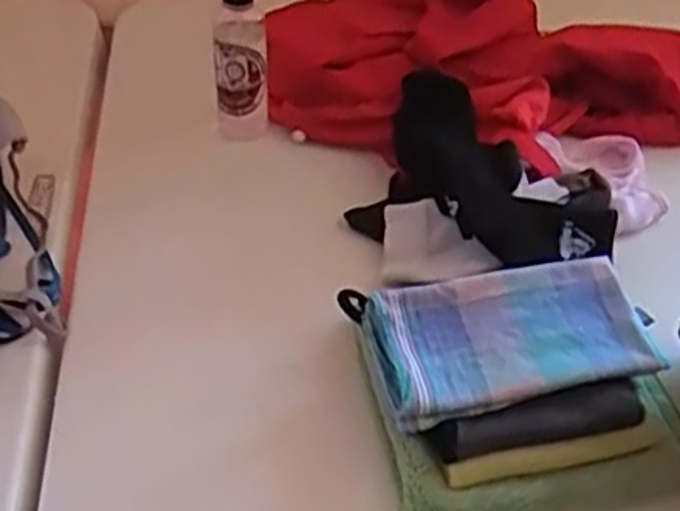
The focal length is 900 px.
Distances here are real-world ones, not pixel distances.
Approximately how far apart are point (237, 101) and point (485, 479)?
42.9 cm

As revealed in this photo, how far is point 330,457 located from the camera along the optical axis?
0.597 meters

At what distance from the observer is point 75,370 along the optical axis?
0.662 m

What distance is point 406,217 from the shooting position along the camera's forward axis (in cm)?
73.6

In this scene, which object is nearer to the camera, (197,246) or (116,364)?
(116,364)

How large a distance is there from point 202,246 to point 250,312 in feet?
0.310

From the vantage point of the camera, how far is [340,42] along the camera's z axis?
88.3 centimetres

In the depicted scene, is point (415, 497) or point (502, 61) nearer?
point (415, 497)

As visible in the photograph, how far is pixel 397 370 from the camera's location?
0.576 m

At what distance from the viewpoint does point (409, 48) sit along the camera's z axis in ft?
2.890

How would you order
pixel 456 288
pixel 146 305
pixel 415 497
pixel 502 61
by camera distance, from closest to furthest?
pixel 415 497, pixel 456 288, pixel 146 305, pixel 502 61

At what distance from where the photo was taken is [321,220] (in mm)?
788

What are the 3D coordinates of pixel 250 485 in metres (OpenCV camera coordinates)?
(-0.058, 0.149, 0.591)

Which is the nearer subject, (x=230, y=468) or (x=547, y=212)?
(x=230, y=468)

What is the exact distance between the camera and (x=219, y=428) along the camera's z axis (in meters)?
0.618

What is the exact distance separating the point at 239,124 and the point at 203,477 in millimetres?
369

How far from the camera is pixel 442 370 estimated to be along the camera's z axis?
58.7 centimetres

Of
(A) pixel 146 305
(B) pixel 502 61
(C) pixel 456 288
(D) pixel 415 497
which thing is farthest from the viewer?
(B) pixel 502 61

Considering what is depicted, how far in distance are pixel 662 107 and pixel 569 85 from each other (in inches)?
3.95

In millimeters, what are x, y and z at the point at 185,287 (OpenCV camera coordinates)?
(-126, 26, 743)

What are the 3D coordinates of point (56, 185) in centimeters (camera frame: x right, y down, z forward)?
(-24.6, -6.1, 80.0)

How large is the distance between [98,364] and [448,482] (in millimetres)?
274

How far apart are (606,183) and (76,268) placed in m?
0.453
